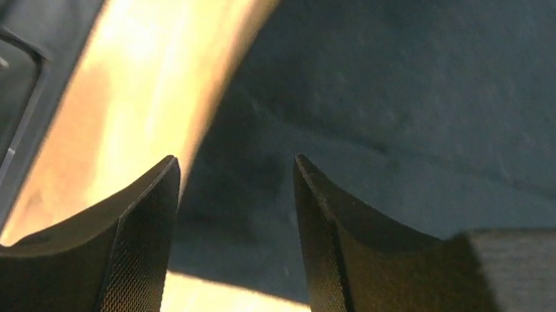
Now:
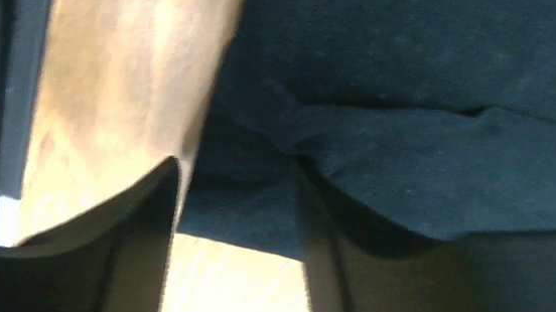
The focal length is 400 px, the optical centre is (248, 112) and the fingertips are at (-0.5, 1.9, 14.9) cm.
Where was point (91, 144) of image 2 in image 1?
[77, 198]
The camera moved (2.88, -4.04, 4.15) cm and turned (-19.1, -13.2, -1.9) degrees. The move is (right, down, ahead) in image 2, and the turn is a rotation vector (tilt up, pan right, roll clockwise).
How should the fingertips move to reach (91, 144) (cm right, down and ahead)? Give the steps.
Same point in image 1: (77, 198)
Lens distortion: small
Corrected for the turn = (77, 198) rotated by (19.1, 13.2, 1.9) degrees = (180, 58)
Shift in x = 180 - 91 = 89 px
Pixels from centre = 180 - 248 = -68 px
Depth = (focal length * move right - pixels from centre * move ahead) / shift = (400 * 2.88 - (-68) * 4.15) / 89 = (1152 - (-282.2)) / 89 = 1434.2 / 89 = 16.1 cm
Right of the camera = (x - centre x) * depth / focal length = (91 - 248) * 16.1 / 400 = -6.3 cm
Down from the camera = (y - centre y) * depth / focal length = (144 - 112) * 16.1 / 400 = 1.3 cm
Offset = (right, down, depth) - fingertips = (-6.3, 1.3, 16.1) - (-0.5, 1.9, 14.9) = (-5.8, -0.6, 1.2) cm
Between the fingers? no
